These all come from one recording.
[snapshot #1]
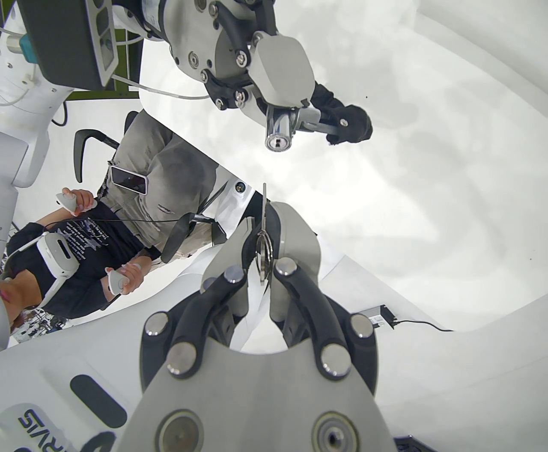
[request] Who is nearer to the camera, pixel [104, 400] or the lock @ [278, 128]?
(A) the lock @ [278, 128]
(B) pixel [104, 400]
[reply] A
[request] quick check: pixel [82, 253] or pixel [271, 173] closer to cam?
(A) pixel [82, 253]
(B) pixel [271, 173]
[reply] B
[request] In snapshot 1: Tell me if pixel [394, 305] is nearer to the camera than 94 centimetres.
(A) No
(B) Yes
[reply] A
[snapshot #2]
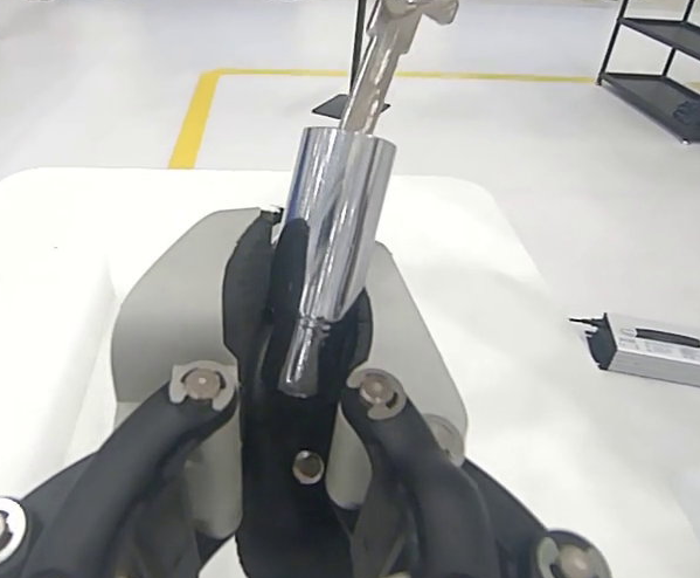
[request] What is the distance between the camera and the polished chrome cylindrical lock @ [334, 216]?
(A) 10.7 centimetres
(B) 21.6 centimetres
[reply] A
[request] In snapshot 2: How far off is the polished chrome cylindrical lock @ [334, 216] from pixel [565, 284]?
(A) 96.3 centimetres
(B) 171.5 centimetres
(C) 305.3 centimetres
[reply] B
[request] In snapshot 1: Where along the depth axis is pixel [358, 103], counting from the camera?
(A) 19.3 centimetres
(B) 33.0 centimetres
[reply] B
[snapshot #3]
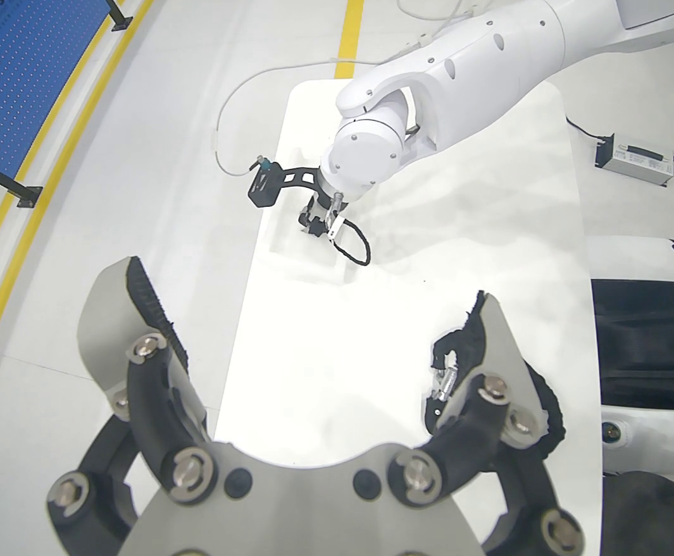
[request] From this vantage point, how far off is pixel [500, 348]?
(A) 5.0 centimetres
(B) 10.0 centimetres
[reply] B
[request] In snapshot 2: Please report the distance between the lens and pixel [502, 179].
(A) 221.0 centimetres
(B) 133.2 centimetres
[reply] A
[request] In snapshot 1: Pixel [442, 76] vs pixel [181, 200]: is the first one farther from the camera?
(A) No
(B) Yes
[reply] A
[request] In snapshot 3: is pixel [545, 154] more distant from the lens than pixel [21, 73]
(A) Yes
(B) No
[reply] B
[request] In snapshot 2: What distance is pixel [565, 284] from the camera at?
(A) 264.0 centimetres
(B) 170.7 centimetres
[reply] B
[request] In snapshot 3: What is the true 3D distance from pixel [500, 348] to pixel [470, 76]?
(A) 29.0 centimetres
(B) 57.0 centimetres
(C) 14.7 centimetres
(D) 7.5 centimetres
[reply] A
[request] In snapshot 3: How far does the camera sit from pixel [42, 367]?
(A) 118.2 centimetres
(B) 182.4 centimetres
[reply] A
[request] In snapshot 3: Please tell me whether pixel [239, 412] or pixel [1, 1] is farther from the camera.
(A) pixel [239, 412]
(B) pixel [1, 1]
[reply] B
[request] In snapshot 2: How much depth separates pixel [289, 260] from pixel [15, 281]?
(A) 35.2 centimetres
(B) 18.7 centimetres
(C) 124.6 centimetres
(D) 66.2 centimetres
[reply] A
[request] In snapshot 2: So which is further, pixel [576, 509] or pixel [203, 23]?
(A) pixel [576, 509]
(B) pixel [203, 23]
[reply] B
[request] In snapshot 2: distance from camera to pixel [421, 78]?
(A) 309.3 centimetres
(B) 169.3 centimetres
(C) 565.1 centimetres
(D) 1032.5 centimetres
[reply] A
